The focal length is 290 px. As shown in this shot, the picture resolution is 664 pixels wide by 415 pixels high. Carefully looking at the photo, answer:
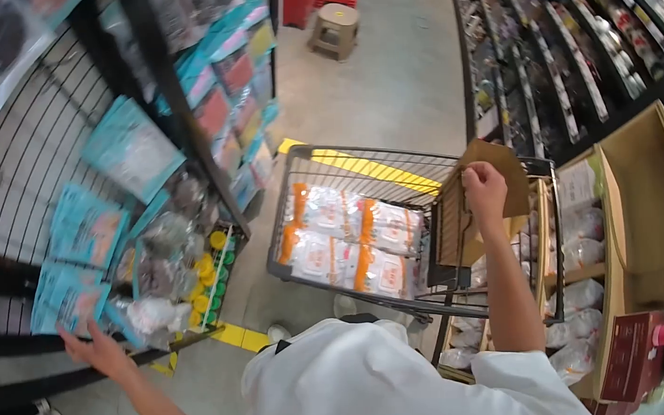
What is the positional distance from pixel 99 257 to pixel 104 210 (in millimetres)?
90

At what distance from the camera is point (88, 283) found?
0.37m

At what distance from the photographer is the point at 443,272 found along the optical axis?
77.7cm

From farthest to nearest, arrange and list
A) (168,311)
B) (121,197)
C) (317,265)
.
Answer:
(317,265) → (168,311) → (121,197)

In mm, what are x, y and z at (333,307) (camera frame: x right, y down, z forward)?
(11, 458, 1277)

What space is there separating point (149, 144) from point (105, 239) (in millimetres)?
197

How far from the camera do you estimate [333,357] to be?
37.6cm

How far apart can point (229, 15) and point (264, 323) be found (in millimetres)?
1211

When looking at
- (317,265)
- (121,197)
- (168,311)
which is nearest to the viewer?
(121,197)

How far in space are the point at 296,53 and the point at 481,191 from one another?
173.6cm

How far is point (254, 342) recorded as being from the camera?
3.968 ft

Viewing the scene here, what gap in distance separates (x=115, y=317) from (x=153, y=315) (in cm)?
9.1

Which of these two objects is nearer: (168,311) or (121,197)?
(121,197)

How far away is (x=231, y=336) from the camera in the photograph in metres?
1.21

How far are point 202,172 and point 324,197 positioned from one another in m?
0.42

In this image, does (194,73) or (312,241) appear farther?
(312,241)

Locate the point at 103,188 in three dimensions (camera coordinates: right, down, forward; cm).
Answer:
(-43.4, -3.8, 42.4)

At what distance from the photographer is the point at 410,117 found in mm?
2081

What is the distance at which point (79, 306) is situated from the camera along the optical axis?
0.33 m

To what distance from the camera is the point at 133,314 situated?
1.539 feet

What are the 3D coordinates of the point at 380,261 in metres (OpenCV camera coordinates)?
(0.162, 0.179, 0.947)

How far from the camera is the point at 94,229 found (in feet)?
1.23
